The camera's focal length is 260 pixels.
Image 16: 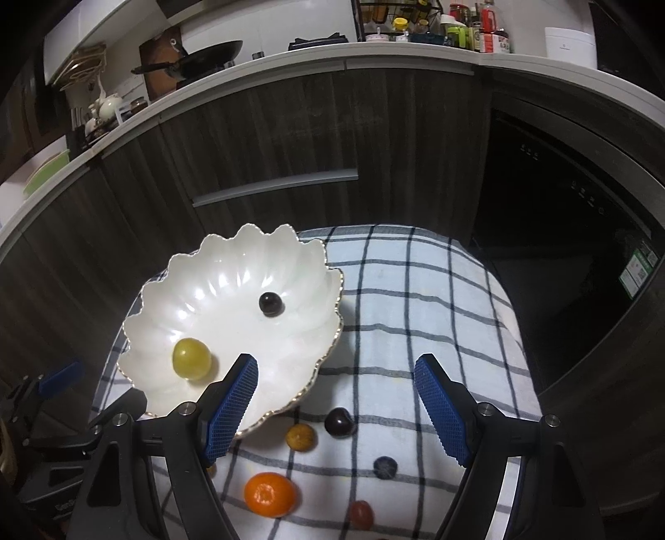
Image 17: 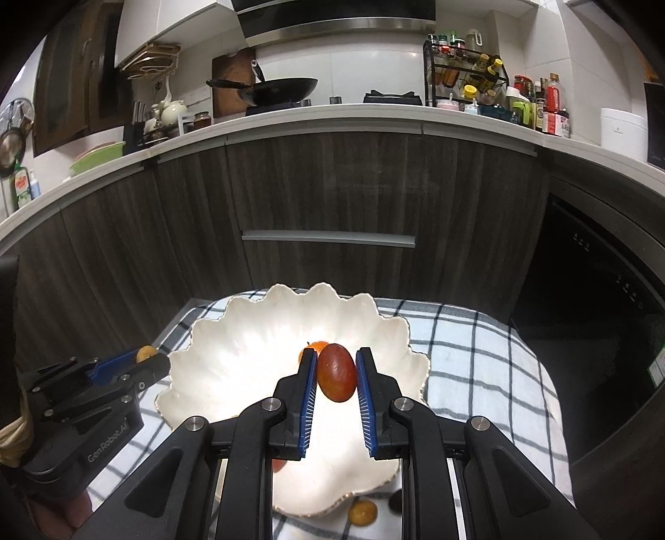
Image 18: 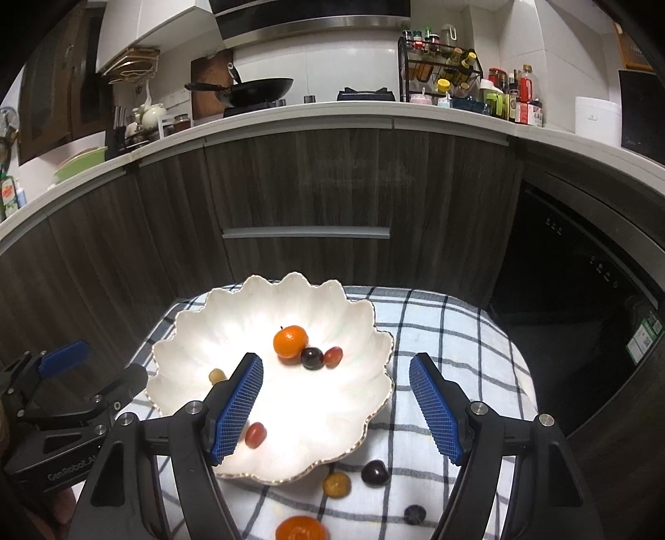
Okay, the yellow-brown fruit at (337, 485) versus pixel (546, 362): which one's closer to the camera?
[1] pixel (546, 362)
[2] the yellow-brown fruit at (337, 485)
2
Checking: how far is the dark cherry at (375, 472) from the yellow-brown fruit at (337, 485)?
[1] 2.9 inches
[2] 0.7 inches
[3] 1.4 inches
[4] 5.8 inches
3
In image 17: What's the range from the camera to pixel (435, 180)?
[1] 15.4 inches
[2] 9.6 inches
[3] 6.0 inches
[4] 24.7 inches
4
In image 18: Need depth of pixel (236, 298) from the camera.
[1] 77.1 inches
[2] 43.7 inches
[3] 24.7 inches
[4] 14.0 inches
4
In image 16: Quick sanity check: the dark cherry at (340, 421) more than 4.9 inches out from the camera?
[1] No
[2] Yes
2
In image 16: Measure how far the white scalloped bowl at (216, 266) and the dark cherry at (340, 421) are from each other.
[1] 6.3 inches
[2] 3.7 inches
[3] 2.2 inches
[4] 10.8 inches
4
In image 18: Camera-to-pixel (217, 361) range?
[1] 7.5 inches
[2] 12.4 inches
2
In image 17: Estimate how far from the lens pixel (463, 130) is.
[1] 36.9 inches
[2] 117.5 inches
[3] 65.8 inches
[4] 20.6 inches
4
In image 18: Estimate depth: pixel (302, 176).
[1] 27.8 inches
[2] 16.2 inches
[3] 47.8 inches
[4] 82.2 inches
1
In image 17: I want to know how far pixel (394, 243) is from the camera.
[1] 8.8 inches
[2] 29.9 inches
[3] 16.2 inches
2
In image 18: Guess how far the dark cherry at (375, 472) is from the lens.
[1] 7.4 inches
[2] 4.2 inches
1
